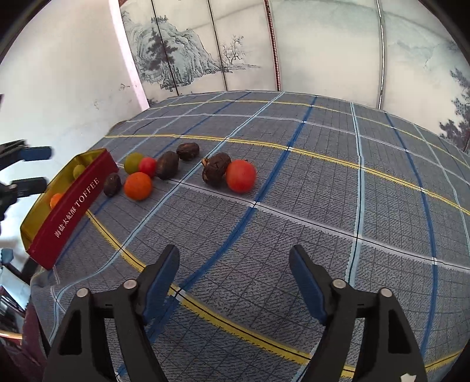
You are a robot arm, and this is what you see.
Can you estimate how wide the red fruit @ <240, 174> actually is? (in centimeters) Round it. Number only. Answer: 3
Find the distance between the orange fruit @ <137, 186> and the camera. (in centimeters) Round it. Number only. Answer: 20
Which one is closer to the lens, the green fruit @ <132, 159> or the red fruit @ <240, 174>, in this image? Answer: red fruit
